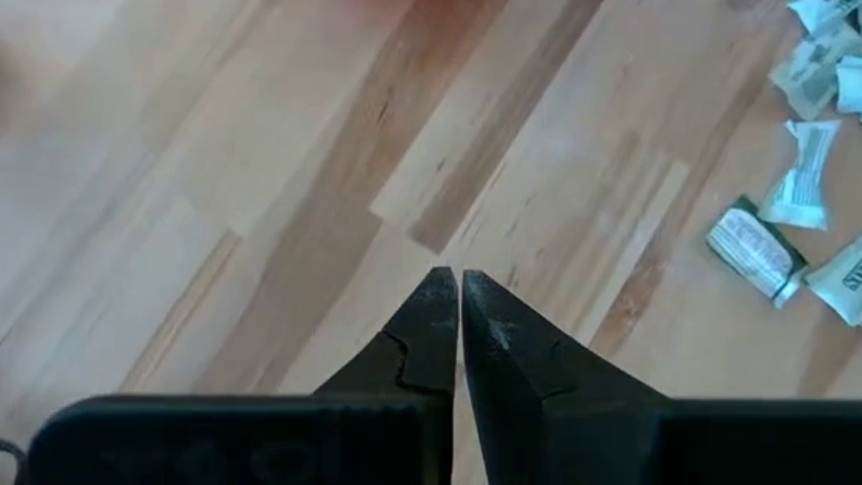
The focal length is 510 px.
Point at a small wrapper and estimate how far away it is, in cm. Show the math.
Pixel: (747, 242)
Edges: (723, 217), (795, 290)
Size in the image = sqrt((795 - 723)**2 + (290 - 217)**2) = 103 px
Physical size ~ 5.1 cm
Distance = focal length * physical size / size in the image = 510 * 5.1 / 103 = 25.3 cm
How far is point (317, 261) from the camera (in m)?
0.260
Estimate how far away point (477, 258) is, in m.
0.261
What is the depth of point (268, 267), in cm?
25.9
